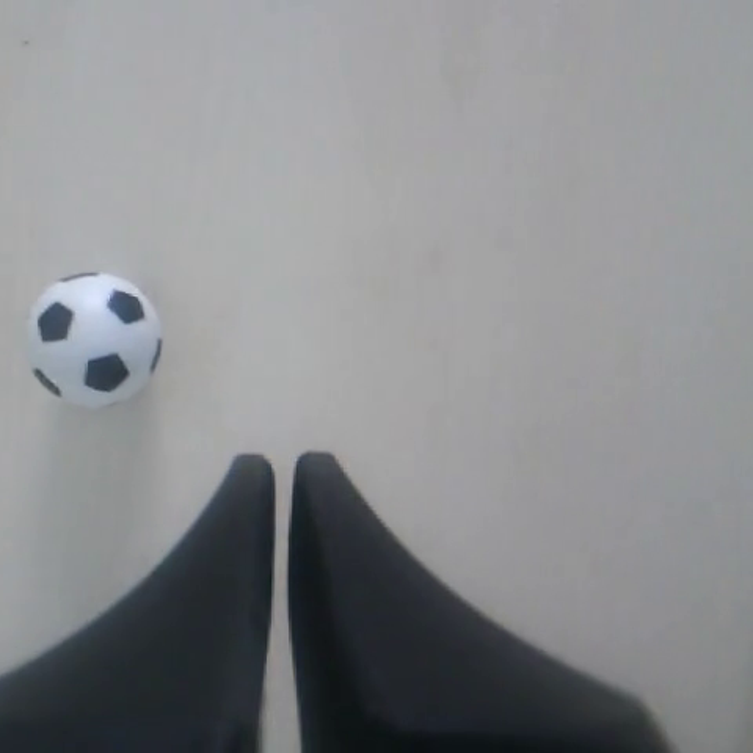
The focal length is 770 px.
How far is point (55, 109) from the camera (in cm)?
21.4
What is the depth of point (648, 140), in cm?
20.2
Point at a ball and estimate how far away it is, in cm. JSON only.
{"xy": [94, 344], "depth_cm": 18.5}
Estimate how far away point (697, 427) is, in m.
0.208
